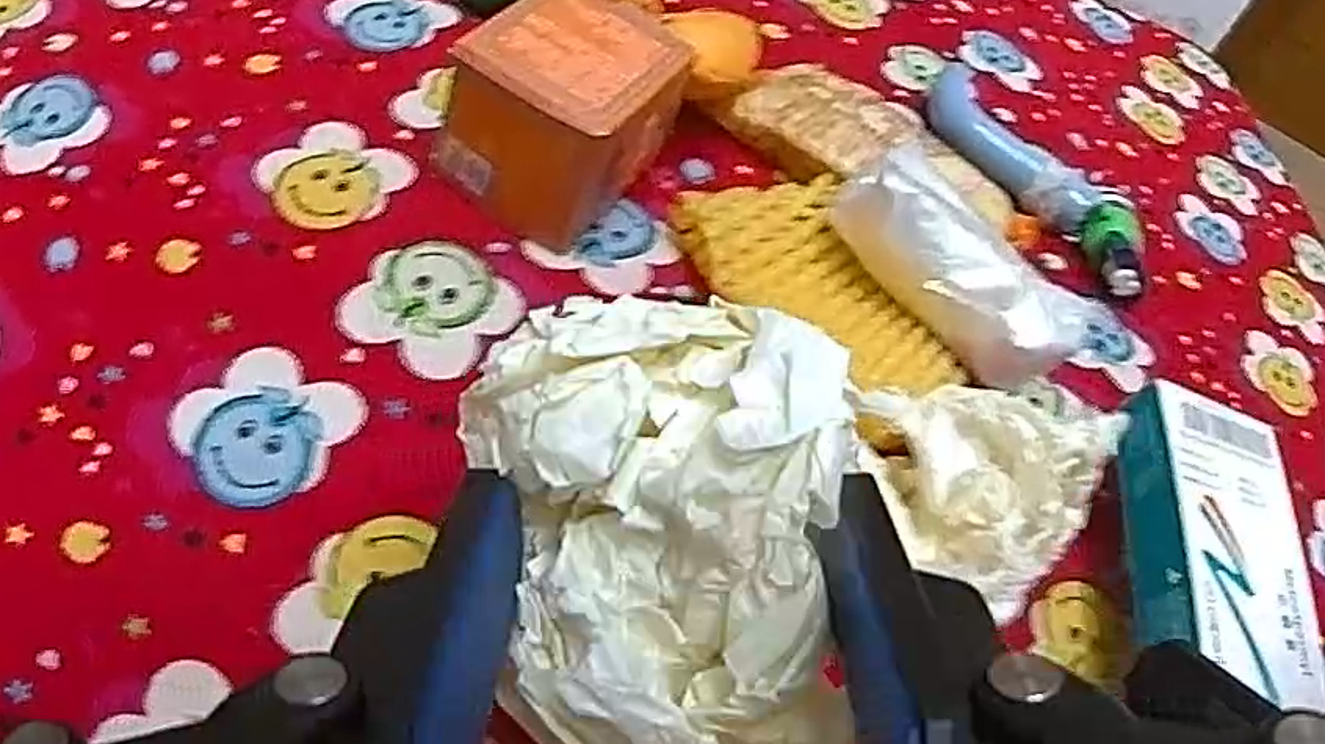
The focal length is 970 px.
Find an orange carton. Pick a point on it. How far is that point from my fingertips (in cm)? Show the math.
Where the fingertips would meet: at (680, 503), depth ≈ 13.1 cm
Orange carton: at (566, 94), depth ≈ 21.8 cm
Ahead = object depth − fingertip depth = 21.8 − 13.1 = 8.7 cm
Right of the fingertips ≈ -2.6 cm
Down from the fingertips ≈ -7.1 cm
Straight-line distance = √(ahead² + right² + down²) = √(8.7² + (-2.6)² + (-7.1)²) = 11.5 cm
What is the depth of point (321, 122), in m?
0.248
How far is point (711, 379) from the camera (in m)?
0.118
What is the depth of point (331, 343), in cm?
20.5
